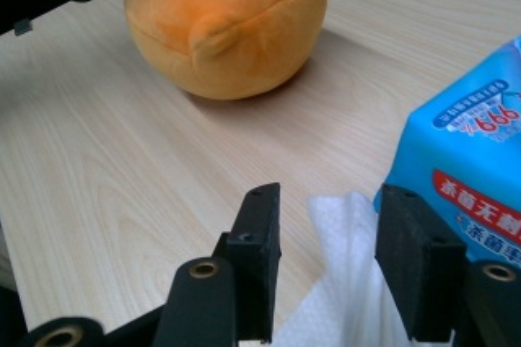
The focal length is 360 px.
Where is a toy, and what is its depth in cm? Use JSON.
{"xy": [227, 41], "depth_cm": 20.7}
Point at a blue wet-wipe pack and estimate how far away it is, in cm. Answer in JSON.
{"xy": [518, 153], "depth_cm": 11.6}
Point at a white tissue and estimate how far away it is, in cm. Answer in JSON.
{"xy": [341, 341], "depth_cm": 14.2}
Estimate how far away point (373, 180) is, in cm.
20.0
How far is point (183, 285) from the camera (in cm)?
6.5
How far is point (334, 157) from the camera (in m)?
0.217
